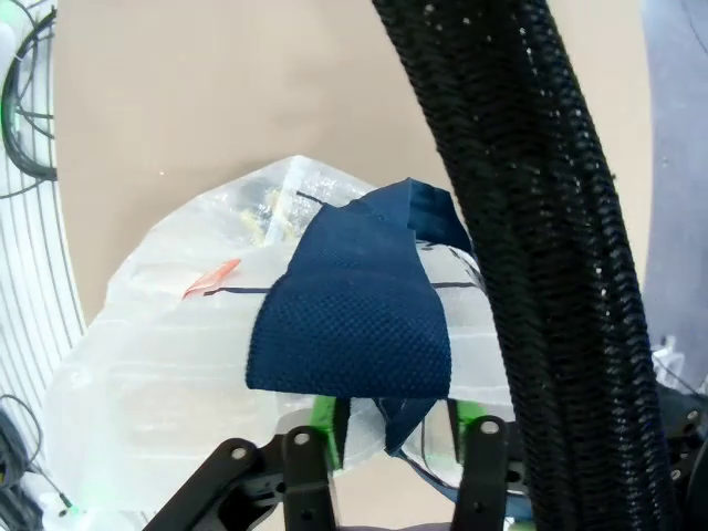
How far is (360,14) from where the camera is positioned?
0.946 feet

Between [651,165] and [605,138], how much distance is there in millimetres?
67

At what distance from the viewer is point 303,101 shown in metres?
0.308

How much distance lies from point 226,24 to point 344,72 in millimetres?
112

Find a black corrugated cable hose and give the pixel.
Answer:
(531, 221)

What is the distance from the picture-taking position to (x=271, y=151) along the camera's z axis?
0.316 m

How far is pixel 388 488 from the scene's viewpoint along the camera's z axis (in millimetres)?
391

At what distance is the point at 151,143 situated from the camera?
0.310 meters

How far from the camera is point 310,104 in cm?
30.9

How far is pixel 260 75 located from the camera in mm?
300

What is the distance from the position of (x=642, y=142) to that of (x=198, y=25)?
438mm

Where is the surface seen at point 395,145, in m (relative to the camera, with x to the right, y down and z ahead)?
(0.039, -0.109, 0.320)

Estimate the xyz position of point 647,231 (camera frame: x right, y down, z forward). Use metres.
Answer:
(0.312, -0.048, 0.337)

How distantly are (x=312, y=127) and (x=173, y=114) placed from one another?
122mm

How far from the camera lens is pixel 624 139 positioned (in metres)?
0.319

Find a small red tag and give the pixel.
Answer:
[211,280]
